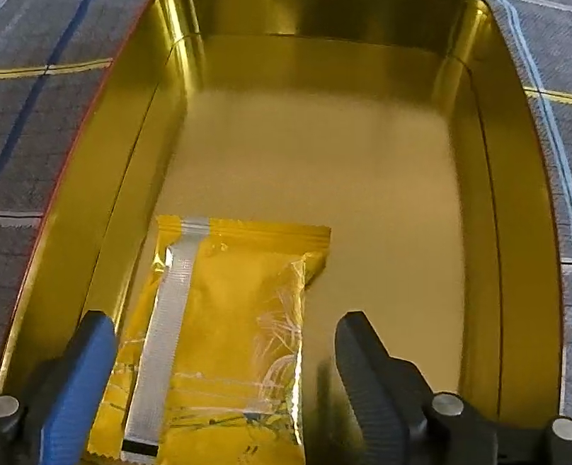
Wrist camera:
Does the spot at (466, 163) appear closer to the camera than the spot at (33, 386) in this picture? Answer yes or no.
No.
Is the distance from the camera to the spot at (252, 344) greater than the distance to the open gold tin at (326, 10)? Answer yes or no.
No.
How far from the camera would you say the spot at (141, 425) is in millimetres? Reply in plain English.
Looks like 129 millimeters.
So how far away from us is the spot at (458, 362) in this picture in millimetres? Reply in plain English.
161 millimeters from the camera.
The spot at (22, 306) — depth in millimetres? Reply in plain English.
I'd estimate 121 millimeters.
